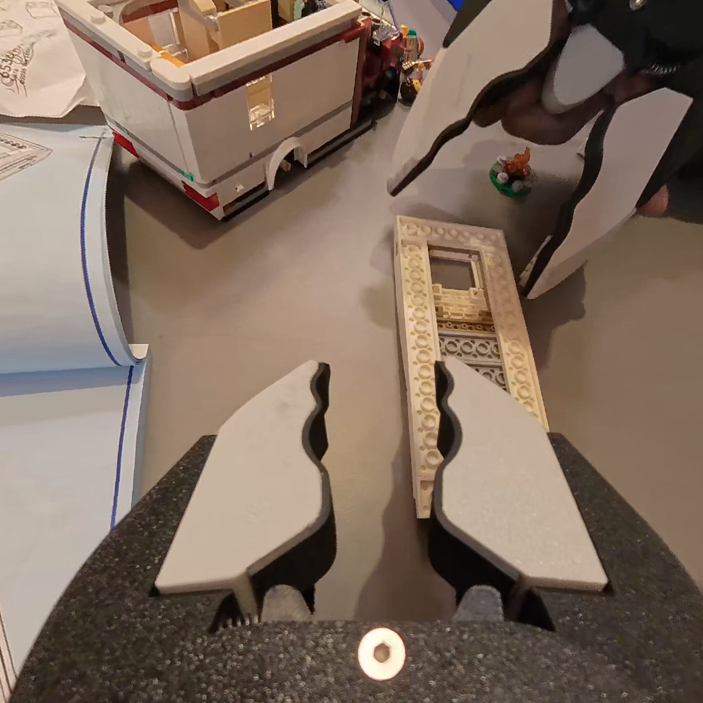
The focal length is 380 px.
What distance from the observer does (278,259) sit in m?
0.211

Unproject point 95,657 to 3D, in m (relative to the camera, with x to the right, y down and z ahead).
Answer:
(-0.035, 0.042, 0.052)

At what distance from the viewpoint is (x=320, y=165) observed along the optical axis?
0.253m

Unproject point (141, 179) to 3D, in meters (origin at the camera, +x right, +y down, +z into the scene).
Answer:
(-0.109, -0.089, 0.225)

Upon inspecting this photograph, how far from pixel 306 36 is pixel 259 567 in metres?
0.217

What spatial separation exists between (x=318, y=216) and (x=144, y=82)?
0.091m

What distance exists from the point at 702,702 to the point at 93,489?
16.8 centimetres

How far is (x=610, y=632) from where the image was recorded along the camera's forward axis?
4.8 cm

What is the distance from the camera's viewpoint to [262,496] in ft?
0.248

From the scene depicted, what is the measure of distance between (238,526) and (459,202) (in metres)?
0.243

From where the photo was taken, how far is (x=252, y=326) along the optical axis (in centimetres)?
18.9

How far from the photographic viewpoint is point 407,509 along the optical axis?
0.154 m

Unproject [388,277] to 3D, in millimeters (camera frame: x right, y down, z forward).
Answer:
(22, -40, 216)

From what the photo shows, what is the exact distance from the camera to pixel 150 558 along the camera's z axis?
0.065 metres

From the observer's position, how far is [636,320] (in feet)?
0.740

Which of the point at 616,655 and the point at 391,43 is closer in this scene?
the point at 616,655

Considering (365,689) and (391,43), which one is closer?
(365,689)

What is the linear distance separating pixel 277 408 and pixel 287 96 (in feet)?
0.557

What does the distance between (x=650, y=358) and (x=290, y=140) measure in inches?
9.30

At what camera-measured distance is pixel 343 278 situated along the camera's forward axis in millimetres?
211
